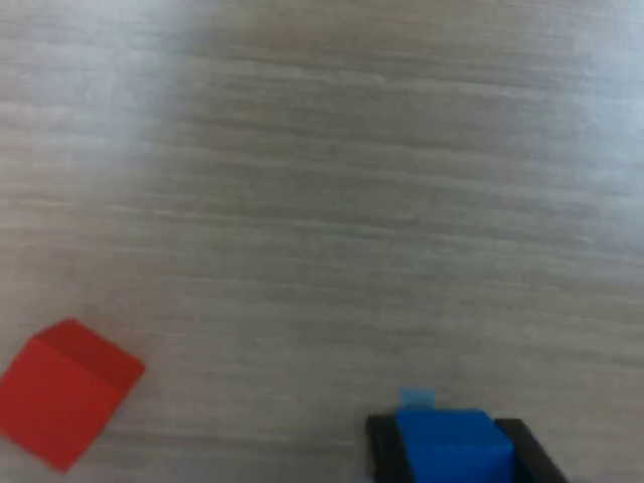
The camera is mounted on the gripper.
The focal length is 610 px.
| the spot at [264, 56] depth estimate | 167mm |
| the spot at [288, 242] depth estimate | 171mm |
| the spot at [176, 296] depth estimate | 171mm |
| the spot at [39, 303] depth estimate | 170mm |
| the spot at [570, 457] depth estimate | 178mm |
